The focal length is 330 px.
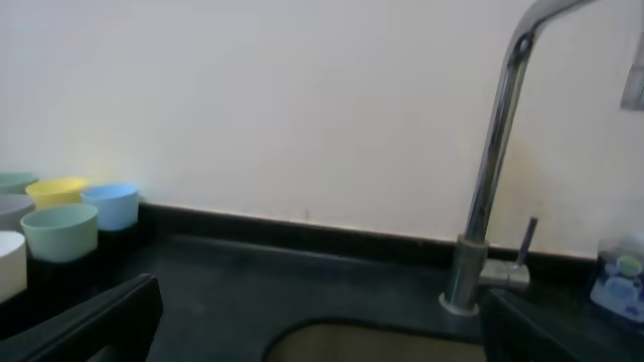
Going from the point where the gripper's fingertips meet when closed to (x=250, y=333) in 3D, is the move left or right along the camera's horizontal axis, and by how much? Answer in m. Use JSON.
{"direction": "left", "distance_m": 0.075}

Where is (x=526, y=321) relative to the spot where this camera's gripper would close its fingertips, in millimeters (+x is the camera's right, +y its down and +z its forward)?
(48, -2, -21)

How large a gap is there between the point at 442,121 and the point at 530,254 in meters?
0.228

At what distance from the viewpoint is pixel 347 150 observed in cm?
47.4

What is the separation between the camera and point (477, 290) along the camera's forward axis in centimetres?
39.4

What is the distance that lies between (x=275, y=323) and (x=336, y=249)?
0.165 metres

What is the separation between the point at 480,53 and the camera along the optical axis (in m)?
0.417

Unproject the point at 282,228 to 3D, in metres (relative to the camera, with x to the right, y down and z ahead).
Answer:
(-0.058, 0.069, 0.507)

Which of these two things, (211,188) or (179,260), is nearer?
(179,260)

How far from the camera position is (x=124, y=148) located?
525mm

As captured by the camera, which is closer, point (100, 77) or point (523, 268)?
point (523, 268)

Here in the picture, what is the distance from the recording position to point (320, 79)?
453mm

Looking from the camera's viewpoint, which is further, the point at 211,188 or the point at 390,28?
the point at 211,188

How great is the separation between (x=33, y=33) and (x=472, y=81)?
0.648 meters

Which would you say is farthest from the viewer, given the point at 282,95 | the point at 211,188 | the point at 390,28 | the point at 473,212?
the point at 211,188

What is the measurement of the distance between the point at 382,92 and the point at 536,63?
7.63 inches

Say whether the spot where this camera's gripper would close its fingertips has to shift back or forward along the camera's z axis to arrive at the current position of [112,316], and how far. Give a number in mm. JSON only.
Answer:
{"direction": "back", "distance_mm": 22}

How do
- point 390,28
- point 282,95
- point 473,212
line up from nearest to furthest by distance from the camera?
point 473,212 → point 390,28 → point 282,95

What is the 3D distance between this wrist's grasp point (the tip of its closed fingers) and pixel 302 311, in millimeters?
310

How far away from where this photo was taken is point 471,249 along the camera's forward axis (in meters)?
0.373

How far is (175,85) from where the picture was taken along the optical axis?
19.13 inches

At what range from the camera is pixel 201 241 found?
0.526 metres

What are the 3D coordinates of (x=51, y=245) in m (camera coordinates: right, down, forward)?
(-0.312, 0.072, 0.380)

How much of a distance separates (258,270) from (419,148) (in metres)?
0.282

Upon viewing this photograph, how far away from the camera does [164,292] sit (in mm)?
406

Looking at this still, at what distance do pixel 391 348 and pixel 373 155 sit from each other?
248 millimetres

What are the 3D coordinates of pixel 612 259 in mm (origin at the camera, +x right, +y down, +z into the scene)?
(352, 91, 394)
